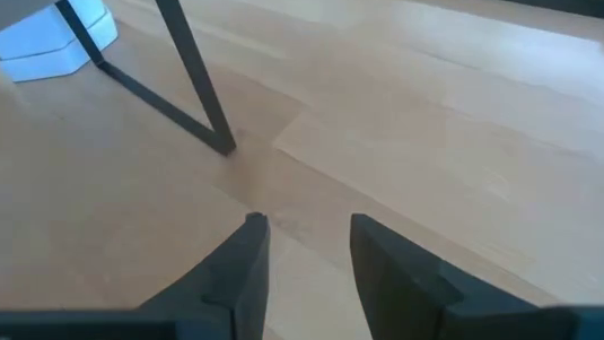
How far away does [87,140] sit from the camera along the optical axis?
11.23 inches

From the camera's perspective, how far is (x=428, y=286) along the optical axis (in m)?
0.067

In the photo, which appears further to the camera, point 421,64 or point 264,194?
point 421,64

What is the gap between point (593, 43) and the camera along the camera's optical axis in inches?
11.28

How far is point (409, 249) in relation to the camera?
0.083 m

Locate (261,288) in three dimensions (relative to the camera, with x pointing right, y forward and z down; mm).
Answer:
(-10, 85, 27)

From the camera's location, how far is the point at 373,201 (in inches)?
8.84

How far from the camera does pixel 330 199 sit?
0.229 metres

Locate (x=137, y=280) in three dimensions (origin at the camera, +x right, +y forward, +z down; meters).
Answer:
(-0.096, 0.209, 0.064)

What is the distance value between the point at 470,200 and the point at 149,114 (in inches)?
9.60

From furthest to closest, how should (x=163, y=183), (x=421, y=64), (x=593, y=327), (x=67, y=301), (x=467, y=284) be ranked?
(x=421, y=64) > (x=163, y=183) > (x=67, y=301) > (x=467, y=284) > (x=593, y=327)

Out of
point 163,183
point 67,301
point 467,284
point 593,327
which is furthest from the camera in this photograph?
point 163,183

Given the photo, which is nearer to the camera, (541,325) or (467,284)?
(541,325)

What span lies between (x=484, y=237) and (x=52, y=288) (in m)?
0.250

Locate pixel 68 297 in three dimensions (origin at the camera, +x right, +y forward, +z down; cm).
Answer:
(-13.7, 20.6, 7.5)

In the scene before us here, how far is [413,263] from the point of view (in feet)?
0.249

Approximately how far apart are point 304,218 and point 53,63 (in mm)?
292

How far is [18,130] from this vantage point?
302mm

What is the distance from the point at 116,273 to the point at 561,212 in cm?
25.4

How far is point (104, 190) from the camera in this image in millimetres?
252

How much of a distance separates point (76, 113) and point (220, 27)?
0.516 feet

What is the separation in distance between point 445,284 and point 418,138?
19.5 cm

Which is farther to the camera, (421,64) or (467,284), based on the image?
(421,64)
